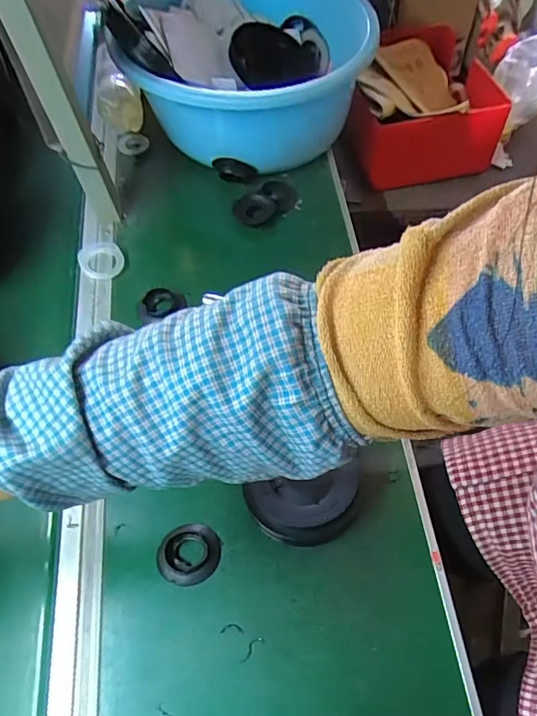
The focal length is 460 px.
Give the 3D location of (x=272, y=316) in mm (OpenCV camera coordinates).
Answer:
(5, -17, 250)

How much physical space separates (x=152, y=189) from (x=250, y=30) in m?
0.282

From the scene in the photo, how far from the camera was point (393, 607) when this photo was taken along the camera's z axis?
1.294 ft

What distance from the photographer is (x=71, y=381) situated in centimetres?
28.3

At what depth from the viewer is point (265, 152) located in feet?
2.496

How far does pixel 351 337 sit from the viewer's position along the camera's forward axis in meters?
0.233

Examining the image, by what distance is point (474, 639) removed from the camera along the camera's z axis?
86.1 centimetres

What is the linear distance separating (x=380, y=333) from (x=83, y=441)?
0.594 feet

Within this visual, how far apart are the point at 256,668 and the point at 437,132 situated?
2.875ft

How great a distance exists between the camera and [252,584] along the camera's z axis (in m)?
0.425

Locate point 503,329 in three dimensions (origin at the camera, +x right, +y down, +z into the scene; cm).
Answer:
(10.4, -1.1, 19.5)

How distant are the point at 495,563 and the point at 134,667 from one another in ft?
1.226

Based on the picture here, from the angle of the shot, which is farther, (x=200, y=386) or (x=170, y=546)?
(x=170, y=546)

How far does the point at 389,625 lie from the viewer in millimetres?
387

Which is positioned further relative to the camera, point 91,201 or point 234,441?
point 91,201

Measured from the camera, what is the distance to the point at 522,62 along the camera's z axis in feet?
3.134

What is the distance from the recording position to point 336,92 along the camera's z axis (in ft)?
2.284

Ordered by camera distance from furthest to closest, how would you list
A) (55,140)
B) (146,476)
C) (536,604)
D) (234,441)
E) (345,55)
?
(345,55)
(55,140)
(536,604)
(146,476)
(234,441)

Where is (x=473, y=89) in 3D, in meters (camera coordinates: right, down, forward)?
(0.372, -0.457, 0.881)

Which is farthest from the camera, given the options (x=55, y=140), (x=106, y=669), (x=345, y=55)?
(x=345, y=55)

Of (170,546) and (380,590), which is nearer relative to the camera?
(380,590)

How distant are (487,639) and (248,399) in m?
0.979

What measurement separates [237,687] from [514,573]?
1.019 feet
